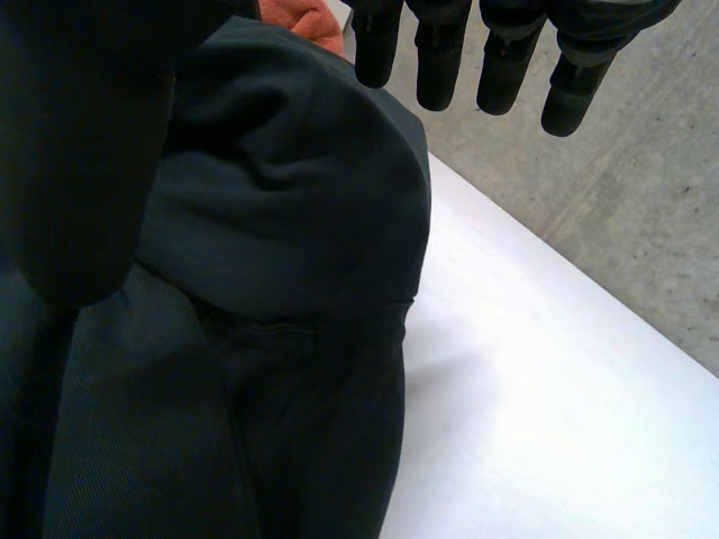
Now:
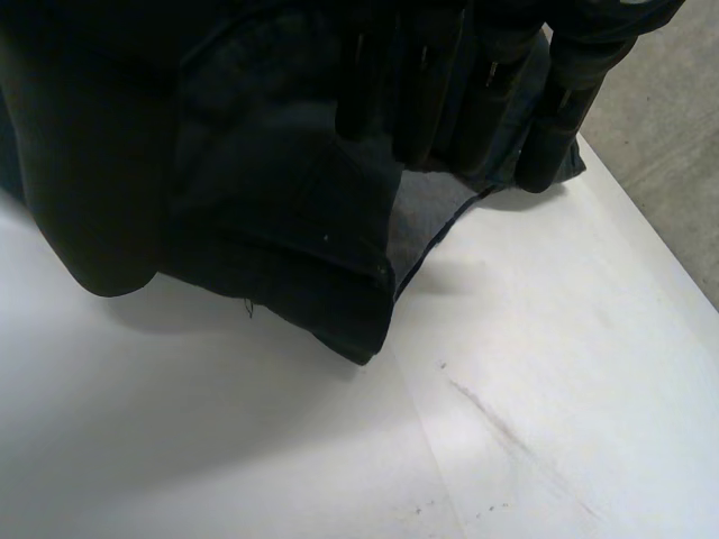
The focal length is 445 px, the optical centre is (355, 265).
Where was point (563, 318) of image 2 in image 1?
[536, 446]
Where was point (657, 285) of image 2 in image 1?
[605, 342]
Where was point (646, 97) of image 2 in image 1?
[534, 157]
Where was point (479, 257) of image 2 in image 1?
[441, 419]
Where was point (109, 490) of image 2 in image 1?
out of view
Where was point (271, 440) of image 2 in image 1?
out of view
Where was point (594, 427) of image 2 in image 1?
out of view
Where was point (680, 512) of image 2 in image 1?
out of view
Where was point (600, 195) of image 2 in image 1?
[527, 264]
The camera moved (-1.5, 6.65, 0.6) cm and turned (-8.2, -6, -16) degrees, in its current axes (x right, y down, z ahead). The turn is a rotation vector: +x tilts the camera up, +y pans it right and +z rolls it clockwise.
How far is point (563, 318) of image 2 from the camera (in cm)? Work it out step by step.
Match in image 1: (536, 446)
Lens distortion: small
Corrected for the turn = (536, 446) rotated by (8.2, 6, 16) degrees = (532, 430)
Disparity in y = 430 - 318 = 112 px
Pixels from centre = 430 - 265 = 165 px
Depth = (focal length × move down - pixels from centre × move ahead) / disparity = (445 × 6.65 - 165 × 0.6) / 112 = (2959.25 - 99) / 112 = 2860.25 / 112 = 25.5 cm
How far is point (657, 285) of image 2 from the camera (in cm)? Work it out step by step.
Match in image 1: (605, 342)
Lens distortion: small
Corrected for the turn = (605, 342) rotated by (8.2, 6, 16) degrees = (638, 356)
Disparity in y = 356 - 285 = 71 px
Pixels from centre = 356 - 265 = 91 px
Depth = (focal length × move down - pixels from centre × move ahead) / disparity = (445 × 6.65 - 91 × 0.6) / 71 = (2959.25 - 54.6) / 71 = 2904.65 / 71 = 40.9 cm
